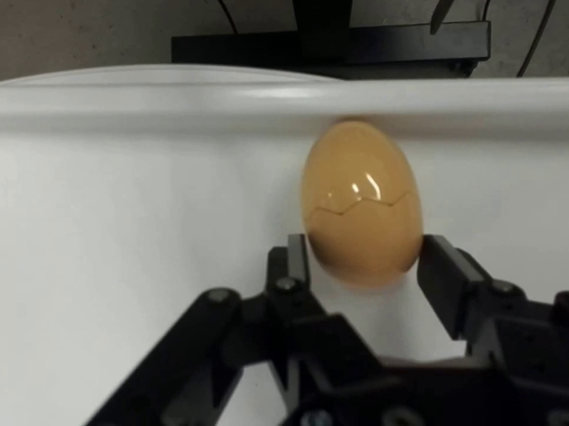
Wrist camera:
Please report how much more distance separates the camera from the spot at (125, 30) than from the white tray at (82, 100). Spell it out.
eighty-three centimetres
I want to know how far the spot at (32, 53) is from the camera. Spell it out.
one hundred five centimetres
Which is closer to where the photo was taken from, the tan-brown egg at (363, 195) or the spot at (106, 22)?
the tan-brown egg at (363, 195)
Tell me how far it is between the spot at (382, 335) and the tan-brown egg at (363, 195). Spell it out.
nine centimetres
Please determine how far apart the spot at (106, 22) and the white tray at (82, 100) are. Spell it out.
ninety-eight centimetres
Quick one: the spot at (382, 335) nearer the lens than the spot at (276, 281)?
no
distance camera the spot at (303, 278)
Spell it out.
thirteen centimetres
